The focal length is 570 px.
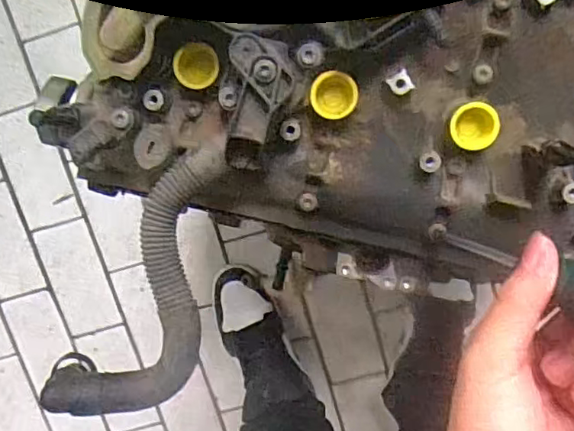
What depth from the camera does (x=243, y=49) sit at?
318 millimetres

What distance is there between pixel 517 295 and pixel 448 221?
0.438 feet

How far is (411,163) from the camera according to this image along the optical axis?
0.376 m

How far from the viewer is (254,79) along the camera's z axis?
12.60 inches

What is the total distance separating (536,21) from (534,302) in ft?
0.625

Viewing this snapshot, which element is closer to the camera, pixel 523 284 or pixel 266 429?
pixel 523 284

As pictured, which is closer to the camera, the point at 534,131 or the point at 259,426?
the point at 534,131

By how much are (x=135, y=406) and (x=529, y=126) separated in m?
0.302

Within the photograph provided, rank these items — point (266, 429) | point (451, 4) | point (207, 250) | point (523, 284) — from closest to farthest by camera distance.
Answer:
point (523, 284) → point (451, 4) → point (266, 429) → point (207, 250)

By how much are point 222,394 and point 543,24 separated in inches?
33.69

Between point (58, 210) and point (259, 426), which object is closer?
point (259, 426)

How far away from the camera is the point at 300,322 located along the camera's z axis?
1.004 metres

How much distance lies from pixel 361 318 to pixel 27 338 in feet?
1.937

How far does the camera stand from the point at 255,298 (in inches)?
37.17

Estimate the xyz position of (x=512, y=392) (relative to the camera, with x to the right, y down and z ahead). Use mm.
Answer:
(98, 77, 254)

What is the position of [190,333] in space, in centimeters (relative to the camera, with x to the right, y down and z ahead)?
(-6.0, 7.3, 35.0)

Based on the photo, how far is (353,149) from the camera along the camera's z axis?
1.232 feet

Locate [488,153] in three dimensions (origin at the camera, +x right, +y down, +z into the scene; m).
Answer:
(0.128, -0.040, 0.373)

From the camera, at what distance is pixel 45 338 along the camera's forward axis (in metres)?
1.005

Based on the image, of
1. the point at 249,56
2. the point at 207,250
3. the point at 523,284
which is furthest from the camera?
the point at 207,250

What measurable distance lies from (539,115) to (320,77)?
0.139 meters

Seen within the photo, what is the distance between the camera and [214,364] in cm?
103.1

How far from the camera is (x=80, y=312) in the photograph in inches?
40.05
